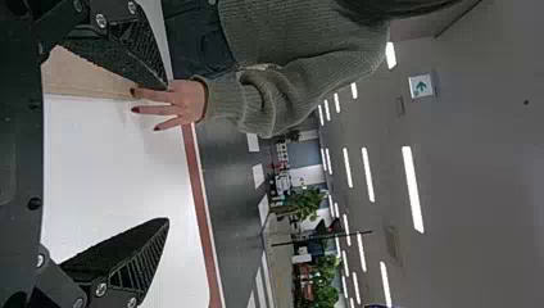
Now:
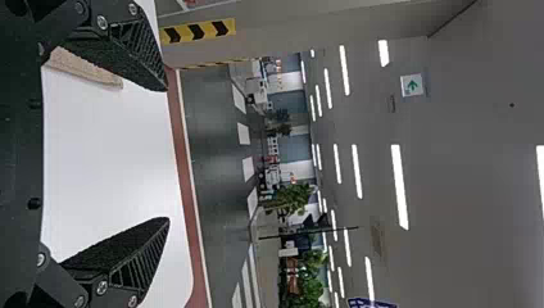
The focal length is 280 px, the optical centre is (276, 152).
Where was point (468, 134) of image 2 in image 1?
[482, 133]
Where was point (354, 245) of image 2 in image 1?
[368, 250]
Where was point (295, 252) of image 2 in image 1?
[308, 258]
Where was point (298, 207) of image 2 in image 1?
[309, 212]
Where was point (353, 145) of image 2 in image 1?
[363, 148]
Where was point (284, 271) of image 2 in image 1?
[298, 277]
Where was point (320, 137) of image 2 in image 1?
[329, 142]
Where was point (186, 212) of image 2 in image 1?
[200, 222]
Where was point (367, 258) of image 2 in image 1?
[382, 263]
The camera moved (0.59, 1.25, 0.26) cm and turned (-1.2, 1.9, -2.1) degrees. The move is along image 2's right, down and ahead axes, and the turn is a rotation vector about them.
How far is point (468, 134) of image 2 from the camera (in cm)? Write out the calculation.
In image 1: (482, 133)
Lens distortion: small
Corrected for the turn = (482, 133) rotated by (1.2, -1.9, 2.1) degrees = (469, 135)
Parallax in x = 469 - 468 = 1 px, too small to triangulate
Estimated depth ~ 244.2 cm
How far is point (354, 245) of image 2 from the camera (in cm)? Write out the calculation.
In image 1: (368, 250)
Lens distortion: small
Corrected for the turn = (368, 250) rotated by (1.2, -1.9, 2.1) degrees = (354, 246)
Parallax in y = 246 - 245 = 1 px, too small to triangulate
Estimated depth ~ 767.2 cm
